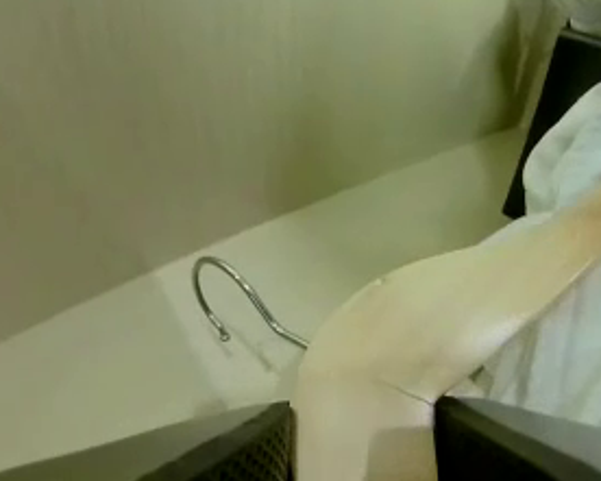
what depth is the metal hook @ (x=258, y=299) at -> 261 millimetres
Is it the case that the spot at pixel (x=81, y=149) lies farther from the camera than the spot at pixel (x=146, y=284)? (yes/no) -> no
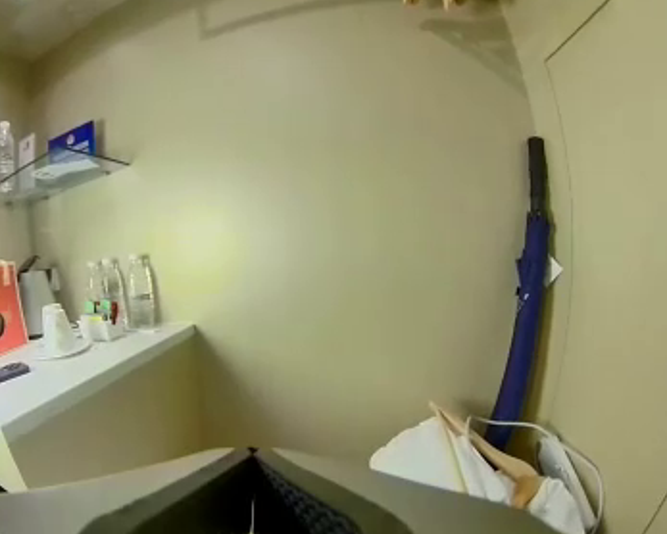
what depth is the spot at pixel (x=273, y=175) at -> 695 millimetres
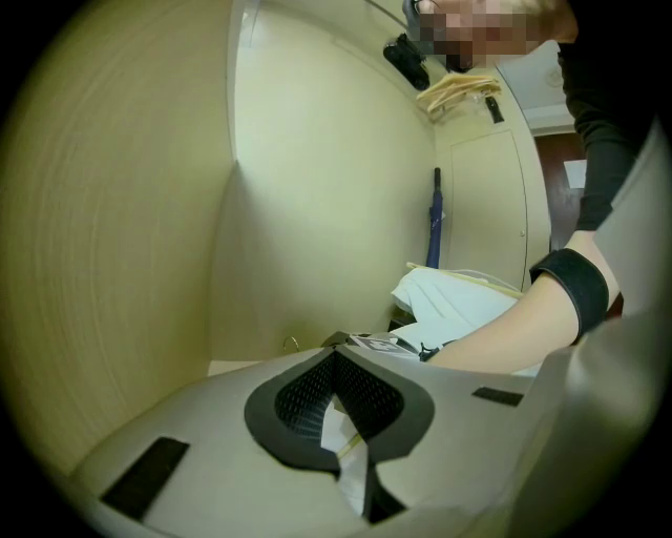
what depth is the blue umbrella @ (x=433, y=227) at -> 702 millimetres
